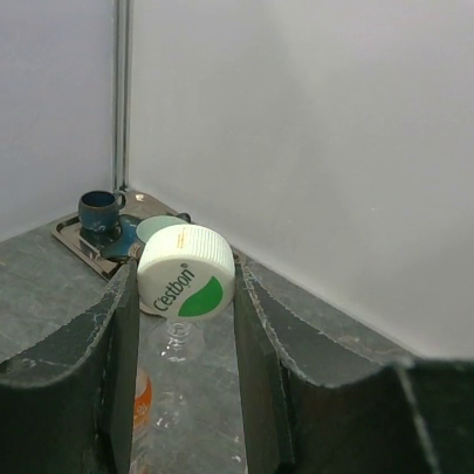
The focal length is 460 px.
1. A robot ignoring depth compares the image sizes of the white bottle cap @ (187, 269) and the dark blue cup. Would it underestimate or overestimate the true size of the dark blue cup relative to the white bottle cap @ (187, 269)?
Underestimate.
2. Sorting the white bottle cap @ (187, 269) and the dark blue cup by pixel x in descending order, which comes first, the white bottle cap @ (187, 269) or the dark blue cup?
The white bottle cap.
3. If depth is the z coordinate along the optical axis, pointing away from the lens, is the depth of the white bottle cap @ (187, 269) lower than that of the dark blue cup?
Yes.
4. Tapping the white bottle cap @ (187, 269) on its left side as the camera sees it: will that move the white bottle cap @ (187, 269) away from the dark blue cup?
Yes.
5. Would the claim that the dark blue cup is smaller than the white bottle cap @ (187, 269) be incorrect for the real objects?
Yes.
